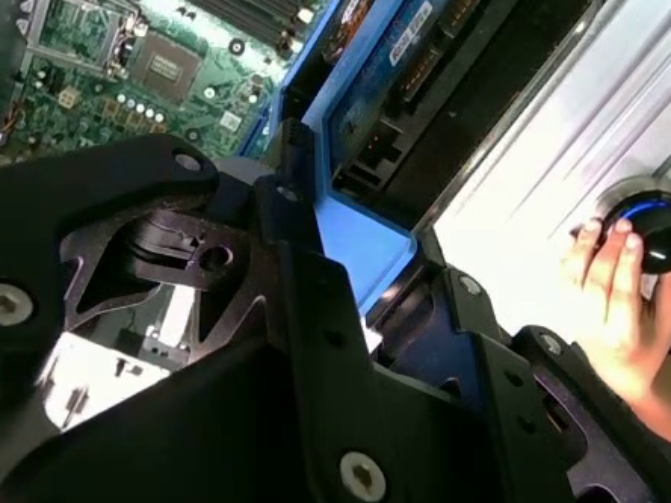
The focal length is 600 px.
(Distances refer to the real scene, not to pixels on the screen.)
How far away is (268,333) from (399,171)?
6.6 cm

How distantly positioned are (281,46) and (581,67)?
21.7cm

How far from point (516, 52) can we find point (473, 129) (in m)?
0.019

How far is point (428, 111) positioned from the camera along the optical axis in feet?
0.440

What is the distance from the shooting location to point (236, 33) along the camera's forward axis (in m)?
0.401

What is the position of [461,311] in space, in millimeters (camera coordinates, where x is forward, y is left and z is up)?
(120, -25, -12)

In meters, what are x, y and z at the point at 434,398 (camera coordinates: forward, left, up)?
(0.094, -0.015, -0.022)

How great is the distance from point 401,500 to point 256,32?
0.377m

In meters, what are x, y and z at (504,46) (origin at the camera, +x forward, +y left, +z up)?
(0.125, -0.035, 0.043)

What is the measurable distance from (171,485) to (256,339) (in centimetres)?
2.8

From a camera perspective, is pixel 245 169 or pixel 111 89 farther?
pixel 111 89

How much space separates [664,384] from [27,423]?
1.862ft

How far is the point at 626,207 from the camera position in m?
0.470

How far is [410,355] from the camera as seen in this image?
0.410ft

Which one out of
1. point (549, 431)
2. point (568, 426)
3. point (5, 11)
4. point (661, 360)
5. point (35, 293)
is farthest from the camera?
point (661, 360)

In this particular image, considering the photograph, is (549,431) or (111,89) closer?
(549,431)

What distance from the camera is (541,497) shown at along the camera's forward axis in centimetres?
7.8

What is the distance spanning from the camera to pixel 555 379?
0.117m

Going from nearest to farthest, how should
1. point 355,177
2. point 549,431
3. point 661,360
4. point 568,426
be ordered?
point 549,431 < point 568,426 < point 355,177 < point 661,360

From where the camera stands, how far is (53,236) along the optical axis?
77mm

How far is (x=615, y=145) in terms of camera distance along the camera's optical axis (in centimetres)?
46.8

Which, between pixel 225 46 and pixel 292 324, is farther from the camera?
pixel 225 46

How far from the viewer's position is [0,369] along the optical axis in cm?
6.3
